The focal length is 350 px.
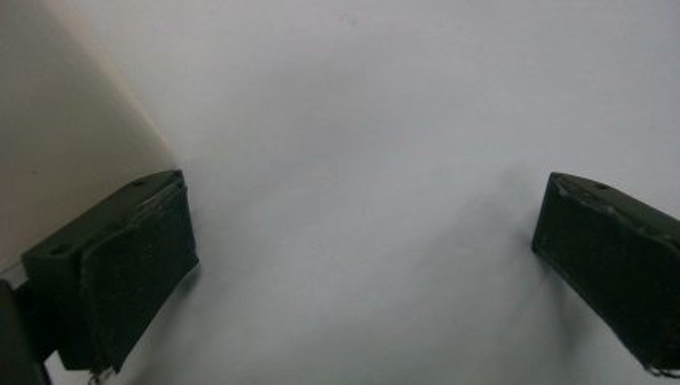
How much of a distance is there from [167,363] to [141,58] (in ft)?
0.325

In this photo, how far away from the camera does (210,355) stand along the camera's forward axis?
3.33 inches

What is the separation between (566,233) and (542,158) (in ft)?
0.142

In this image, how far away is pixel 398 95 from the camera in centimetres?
11.7

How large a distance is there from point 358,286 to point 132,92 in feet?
0.314

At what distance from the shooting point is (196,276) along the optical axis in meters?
0.085

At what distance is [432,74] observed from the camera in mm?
122

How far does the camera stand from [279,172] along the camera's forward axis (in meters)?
0.105

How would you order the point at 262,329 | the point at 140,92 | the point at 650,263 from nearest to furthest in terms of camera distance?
1. the point at 650,263
2. the point at 262,329
3. the point at 140,92

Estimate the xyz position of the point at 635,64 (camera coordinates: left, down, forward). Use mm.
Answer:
(-108, -47, 126)

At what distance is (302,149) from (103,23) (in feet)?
0.298

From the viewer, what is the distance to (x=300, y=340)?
0.285 ft

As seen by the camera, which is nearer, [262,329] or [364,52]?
[262,329]

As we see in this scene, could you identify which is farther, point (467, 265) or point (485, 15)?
point (485, 15)

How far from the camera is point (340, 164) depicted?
10.7 cm

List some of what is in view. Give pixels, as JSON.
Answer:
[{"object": "white box", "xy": [55, 121]}]

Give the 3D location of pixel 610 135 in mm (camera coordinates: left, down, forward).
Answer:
(-89, -19, 114)

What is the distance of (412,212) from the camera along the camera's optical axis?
101 millimetres
